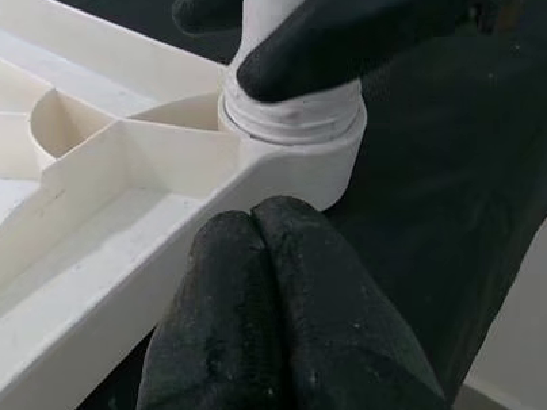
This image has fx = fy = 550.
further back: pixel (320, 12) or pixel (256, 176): pixel (256, 176)
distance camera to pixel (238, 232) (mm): 83
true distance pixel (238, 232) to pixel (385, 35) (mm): 96
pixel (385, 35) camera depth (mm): 155
